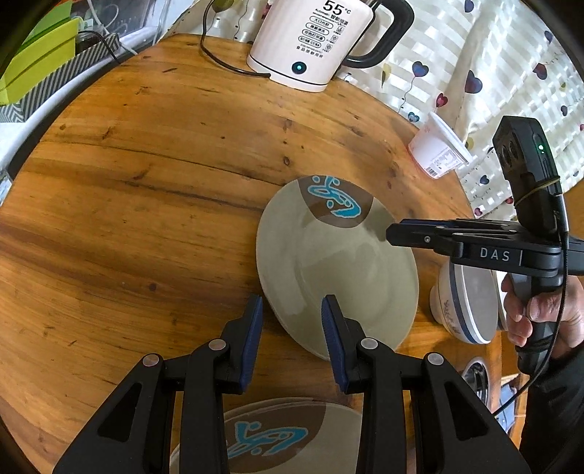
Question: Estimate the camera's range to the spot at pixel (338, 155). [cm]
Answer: 23.5 cm

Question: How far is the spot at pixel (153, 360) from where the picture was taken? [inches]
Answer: 2.5 in

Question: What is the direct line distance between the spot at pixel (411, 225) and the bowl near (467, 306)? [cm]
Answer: 8.5 cm

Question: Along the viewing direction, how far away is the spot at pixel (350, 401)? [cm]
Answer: 13.0 cm

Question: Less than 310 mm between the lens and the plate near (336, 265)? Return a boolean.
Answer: true

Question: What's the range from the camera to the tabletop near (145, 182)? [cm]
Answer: 13.4 cm

